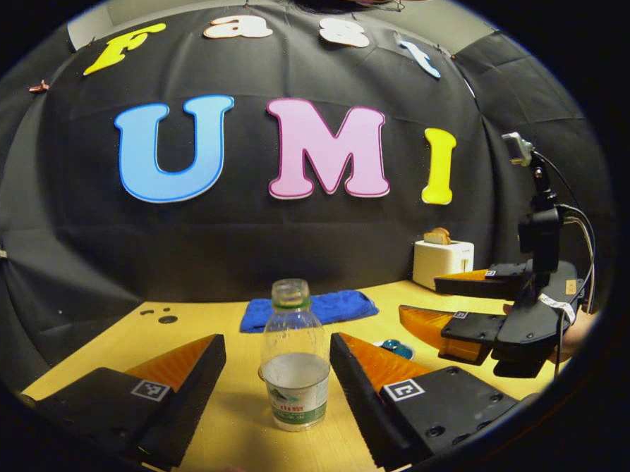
Please tell me the depth of the spot at x=173, y=113 as seen from the camera. Use cm. Return JSON.
Answer:
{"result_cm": 40.3}
Note to self: check how much farther the spot at x=197, y=204 is from the camera than the spot at x=288, y=339. Use cm. Return JSON.
Answer:
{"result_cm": 32.8}
In this picture, how far from the camera is the spot at x=281, y=222, in cm? Return JSON.
Answer:
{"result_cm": 56.3}
How far is the spot at x=350, y=108 from where the picture was taken, in cm? Return JSON.
Answer:
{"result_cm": 54.5}
